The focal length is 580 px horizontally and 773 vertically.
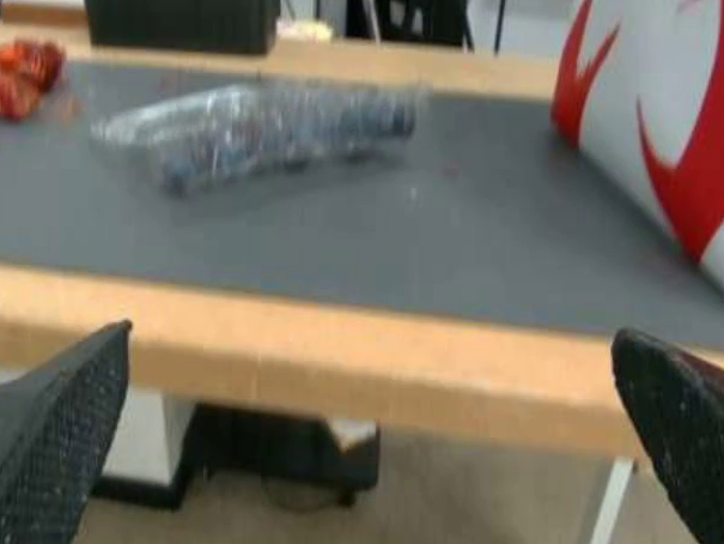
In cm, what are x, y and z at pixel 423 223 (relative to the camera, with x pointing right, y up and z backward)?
(3.8, 2.3, -38.0)

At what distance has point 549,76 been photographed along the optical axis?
0.76 metres

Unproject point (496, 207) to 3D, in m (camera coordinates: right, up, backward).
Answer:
(0.090, 0.032, -0.406)

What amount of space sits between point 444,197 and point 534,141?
15.5 cm

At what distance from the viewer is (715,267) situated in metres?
0.34

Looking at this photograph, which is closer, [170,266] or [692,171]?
[170,266]

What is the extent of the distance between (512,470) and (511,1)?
1.97 metres

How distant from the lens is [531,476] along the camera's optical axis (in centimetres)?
137.2

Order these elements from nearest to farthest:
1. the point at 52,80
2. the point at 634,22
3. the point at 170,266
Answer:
the point at 170,266, the point at 634,22, the point at 52,80

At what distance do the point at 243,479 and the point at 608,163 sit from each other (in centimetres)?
102.1

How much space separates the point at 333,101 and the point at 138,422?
88.3cm

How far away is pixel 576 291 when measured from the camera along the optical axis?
0.32 meters

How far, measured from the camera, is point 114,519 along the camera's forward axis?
116.5cm

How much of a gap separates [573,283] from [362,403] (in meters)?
0.14

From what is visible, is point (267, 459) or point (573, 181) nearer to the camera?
point (573, 181)

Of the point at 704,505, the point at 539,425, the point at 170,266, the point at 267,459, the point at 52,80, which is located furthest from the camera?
the point at 267,459

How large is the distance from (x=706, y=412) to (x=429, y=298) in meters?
0.21

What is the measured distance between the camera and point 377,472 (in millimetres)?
1250

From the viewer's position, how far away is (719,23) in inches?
13.12

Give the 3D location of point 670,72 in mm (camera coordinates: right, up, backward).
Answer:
(187, 90, -372)

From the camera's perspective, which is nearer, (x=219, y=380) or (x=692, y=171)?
(x=219, y=380)

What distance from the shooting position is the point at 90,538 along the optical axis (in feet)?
3.69

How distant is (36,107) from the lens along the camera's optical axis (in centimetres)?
49.5
